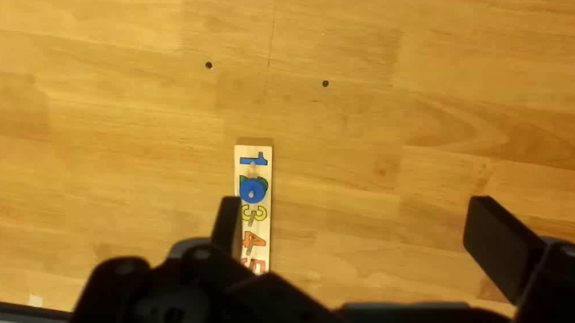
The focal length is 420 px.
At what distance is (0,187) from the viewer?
0.65 m

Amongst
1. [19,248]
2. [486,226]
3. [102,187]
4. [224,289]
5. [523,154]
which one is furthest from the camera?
[19,248]

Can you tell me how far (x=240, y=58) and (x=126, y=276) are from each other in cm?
49.3

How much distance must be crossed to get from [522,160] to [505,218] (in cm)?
50.9

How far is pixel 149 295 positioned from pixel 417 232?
22.67 inches

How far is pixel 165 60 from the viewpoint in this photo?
1.873ft

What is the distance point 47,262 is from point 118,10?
1.404 feet

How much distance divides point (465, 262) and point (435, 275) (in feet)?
0.16

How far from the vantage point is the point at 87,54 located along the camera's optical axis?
0.58 m

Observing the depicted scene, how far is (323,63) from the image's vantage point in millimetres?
559

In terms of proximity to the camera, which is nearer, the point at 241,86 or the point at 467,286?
the point at 241,86

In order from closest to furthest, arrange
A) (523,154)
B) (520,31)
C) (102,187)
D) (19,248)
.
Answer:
1. (520,31)
2. (523,154)
3. (102,187)
4. (19,248)

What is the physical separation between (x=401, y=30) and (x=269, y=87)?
18.6cm

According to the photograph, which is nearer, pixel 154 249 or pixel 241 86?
pixel 241 86

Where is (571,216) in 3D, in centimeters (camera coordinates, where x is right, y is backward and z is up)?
(40.4, -60.1, -7.8)

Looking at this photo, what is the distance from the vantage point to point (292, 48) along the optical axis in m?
0.56

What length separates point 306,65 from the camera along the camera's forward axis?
0.56m

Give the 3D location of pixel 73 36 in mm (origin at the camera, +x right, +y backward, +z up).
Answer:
(-291, -569, 171)

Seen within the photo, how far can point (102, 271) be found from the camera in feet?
0.34

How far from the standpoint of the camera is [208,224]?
64.7 cm

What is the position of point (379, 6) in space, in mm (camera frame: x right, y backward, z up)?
(116, -531, 195)

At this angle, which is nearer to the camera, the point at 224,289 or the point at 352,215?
the point at 224,289

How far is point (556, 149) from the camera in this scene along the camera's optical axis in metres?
0.57
